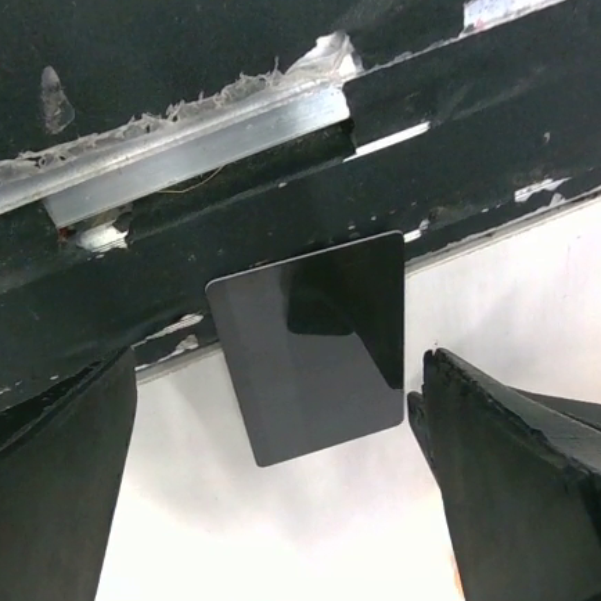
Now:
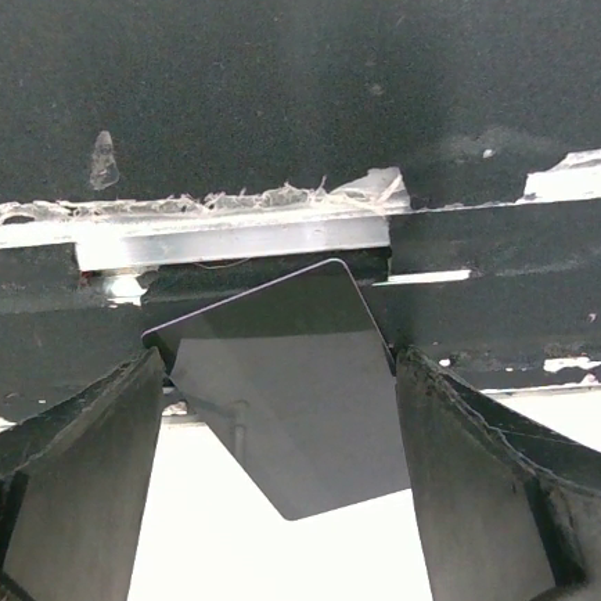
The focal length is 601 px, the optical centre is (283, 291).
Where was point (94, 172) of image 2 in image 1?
[48, 114]
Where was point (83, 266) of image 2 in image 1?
[59, 223]
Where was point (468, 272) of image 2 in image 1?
[428, 123]
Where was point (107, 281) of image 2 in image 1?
[85, 236]
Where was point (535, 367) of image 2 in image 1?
[507, 201]
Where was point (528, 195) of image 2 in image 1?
[467, 28]
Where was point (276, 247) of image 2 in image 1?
[244, 148]
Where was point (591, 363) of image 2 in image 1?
[555, 182]
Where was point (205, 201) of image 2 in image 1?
[167, 115]
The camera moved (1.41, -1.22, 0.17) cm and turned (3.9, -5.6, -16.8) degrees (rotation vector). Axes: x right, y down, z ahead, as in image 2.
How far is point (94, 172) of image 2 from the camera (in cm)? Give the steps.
Match in image 1: (48, 114)
Lens distortion: small
Corrected for the turn = (48, 114) rotated by (-3.9, 5.6, 16.8) degrees = (168, 113)
Disparity in x = 168 - 94 = 74 px
Pixels from centre = 168 - 283 = -115 px
Depth = (focal length * move right - pixels from centre * move ahead) / disparity = (601 * 1.41 - (-115) * 0.17) / 74 = (847.41 - (-19.55)) / 74 = 866.96 / 74 = 11.7 cm
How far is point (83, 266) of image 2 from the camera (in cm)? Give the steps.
Match in image 1: (59, 223)
Lens distortion: small
Corrected for the turn = (59, 223) rotated by (-3.9, 5.6, 16.8) degrees = (147, 214)
Disparity in x = 147 - 83 = 64 px
Pixels from centre = 147 - 283 = -136 px
Depth = (focal length * move right - pixels from centre * move ahead) / disparity = (601 * 1.41 - (-136) * 0.17) / 64 = (847.41 - (-23.12)) / 64 = 870.53 / 64 = 13.6 cm
